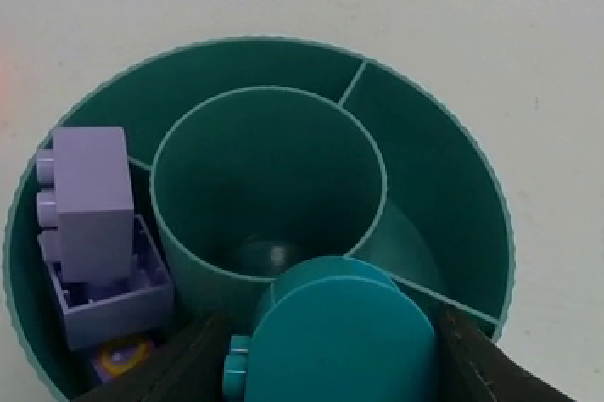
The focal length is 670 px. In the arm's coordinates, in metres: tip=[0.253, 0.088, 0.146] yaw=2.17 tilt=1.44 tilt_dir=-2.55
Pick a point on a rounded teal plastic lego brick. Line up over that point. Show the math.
Rounded teal plastic lego brick: at (340, 401)
Going straight down, the gripper lands at: (332, 323)
Error right in the picture ≈ 0.000 m
Error up in the picture ≈ -0.021 m
Picture right, in the arm's axes = (cos(yaw), sin(yaw)) = (cos(2.17), sin(2.17)) = (-0.564, 0.826)
Picture up, in the arm's axes = (-sin(yaw), cos(yaw)) = (-0.826, -0.564)
Move = error right * picture right + error up * picture up = 0.000 * (-0.564, 0.826) + (-0.021) * (-0.826, -0.564) = (0.017, 0.012) m
Goal = tip + move = (0.253, 0.088) + (0.017, 0.012) = (0.270, 0.100) m
Distance to move = sqrt(0.017^2 + 0.012^2) = 0.021 m
Lined up already (within 0.02 m)? 0.021 >= 0.02, so no
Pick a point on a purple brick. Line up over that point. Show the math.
Purple brick: at (87, 199)
Going straight down, the gripper lands at: (332, 323)
Error right in the picture ≈ -0.064 m
Error up in the picture ≈ 0.039 m
Picture right, in the arm's axes = (cos(yaw), sin(yaw)) = (cos(2.17), sin(2.17)) = (-0.564, 0.826)
Picture up, in the arm's axes = (-sin(yaw), cos(yaw)) = (-0.826, -0.564)
Move = error right * picture right + error up * picture up = -0.064 * (-0.564, 0.826) + 0.039 * (-0.826, -0.564) = (0.004, -0.075) m
Goal = tip + move = (0.253, 0.088) + (0.004, -0.075) = (0.257, 0.013) m
Distance to move = sqrt(0.004^2 + (-0.075)^2) = 0.075 m
Lined up already (within 0.02 m)? 0.075 >= 0.02, so no
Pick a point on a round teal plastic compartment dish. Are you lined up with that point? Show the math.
Round teal plastic compartment dish: at (441, 233)
Going straight down, the gripper lands at: (332, 323)
Error right in the picture ≈ 0.043 m
Error up in the picture ≈ 0.069 m
Picture right, in the arm's axes = (cos(yaw), sin(yaw)) = (cos(2.17), sin(2.17)) = (-0.564, 0.826)
Picture up, in the arm's axes = (-sin(yaw), cos(yaw)) = (-0.826, -0.564)
Move = error right * picture right + error up * picture up = 0.043 * (-0.564, 0.826) + 0.069 * (-0.826, -0.564) = (-0.081, -0.003) m
Goal = tip + move = (0.253, 0.088) + (-0.081, -0.003) = (0.172, 0.085) m
Distance to move = sqrt((-0.081)^2 + (-0.003)^2) = 0.081 m
Lined up (within 0.02 m)? 0.081 >= 0.02, so no
